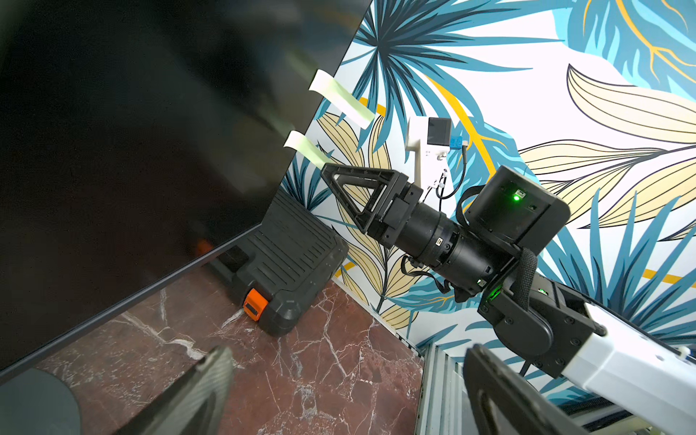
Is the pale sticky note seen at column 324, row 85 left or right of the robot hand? To reach the pale sticky note seen at column 324, row 85, the hand has to go left.
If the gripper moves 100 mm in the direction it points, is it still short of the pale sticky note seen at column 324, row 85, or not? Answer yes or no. Yes.
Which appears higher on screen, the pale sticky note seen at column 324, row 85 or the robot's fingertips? The pale sticky note seen at column 324, row 85 is higher in the photo.
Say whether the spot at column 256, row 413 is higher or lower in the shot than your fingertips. The spot at column 256, row 413 is lower in the shot.
